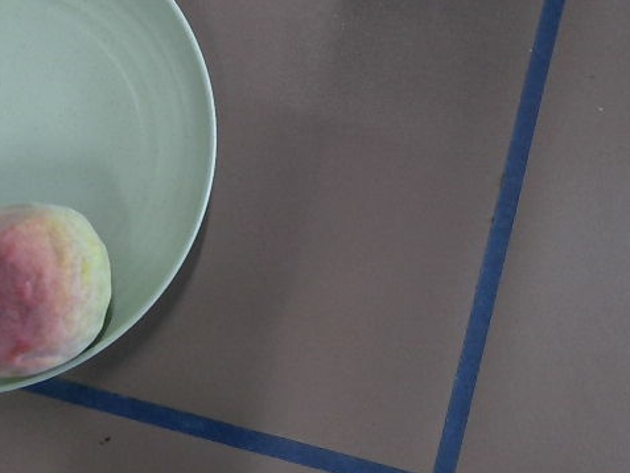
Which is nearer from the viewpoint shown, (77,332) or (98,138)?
(77,332)

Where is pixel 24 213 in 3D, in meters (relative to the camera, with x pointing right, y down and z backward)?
(-0.115, -0.009, -0.236)

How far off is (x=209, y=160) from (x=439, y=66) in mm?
125

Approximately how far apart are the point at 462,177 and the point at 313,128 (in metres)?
0.077

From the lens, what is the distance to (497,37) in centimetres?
30.7

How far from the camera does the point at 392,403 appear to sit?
0.298 m

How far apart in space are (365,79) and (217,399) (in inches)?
6.76

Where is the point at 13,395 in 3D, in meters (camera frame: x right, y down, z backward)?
(-0.144, 0.076, -0.288)

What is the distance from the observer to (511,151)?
1.001ft

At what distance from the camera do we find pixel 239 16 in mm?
301

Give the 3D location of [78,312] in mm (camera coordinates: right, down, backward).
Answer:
(-94, 30, -239)

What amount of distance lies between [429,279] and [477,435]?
0.252ft

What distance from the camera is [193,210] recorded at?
275 mm

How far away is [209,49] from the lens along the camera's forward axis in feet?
0.981

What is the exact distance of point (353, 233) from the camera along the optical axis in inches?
11.79

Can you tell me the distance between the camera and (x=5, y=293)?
226 millimetres

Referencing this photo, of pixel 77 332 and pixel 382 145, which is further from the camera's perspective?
pixel 382 145

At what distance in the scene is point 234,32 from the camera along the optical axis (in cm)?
30.0

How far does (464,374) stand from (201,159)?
0.161m

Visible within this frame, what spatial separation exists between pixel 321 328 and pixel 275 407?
1.71 inches
